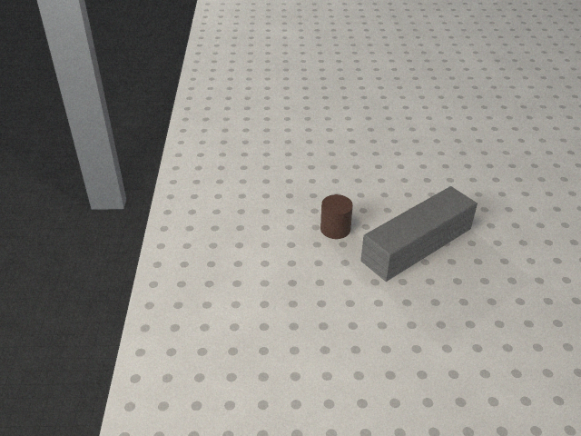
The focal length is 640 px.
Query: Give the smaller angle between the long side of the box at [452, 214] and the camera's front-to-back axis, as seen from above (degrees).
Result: 52
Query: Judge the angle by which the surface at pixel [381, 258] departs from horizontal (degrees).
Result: 90
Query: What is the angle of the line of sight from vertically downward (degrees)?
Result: 49
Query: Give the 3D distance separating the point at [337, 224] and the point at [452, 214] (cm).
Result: 11
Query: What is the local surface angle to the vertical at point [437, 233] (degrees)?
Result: 0
